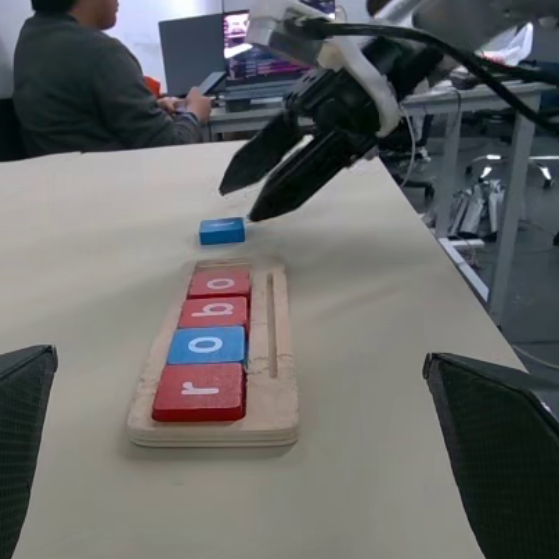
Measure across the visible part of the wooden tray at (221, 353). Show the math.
Physical size ≈ 6.1 cm
Edges: (150, 353), (292, 353)
Size in pixels = 292 − 150 = 142 px
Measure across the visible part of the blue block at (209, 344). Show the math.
Physical size ≈ 3.2 cm
Edges: (170, 346), (245, 344)
Size in pixels = √((245 − 170)² + (346 − 344)²) = 75 px
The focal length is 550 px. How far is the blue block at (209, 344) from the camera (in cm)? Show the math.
Depth = focal length × physical size / size in pixels = 550 × 3.2 / 75 = 23.5 cm
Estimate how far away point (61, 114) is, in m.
1.07
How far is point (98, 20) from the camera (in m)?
1.09
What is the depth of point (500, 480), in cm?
7.8
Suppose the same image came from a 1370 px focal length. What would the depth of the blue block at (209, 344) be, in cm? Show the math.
Depth = focal length × physical size / size in pixels = 1370 × 3.2 / 75 = 58.5 cm
